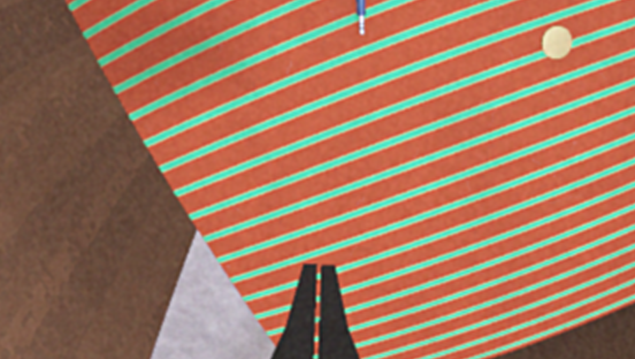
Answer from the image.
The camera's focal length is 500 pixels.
The coin seen at <556, 41> sits 34.4 centimetres from the camera.
For the point at <2, 283> versus the point at <504, 29>, the deeper object is the point at <2, 283>.
Relative to the camera, the plug seen at <359, 4> sits at a depth of 33.3 centimetres.
Measured from the camera, the point at <333, 2> is 33.9 centimetres away.
Comparing the point at <508, 140> and the point at <450, 349>, the smaller distance from the camera belongs to the point at <508, 140>.
The point at <621, 39> appears at a camera distance of 34.2 centimetres.
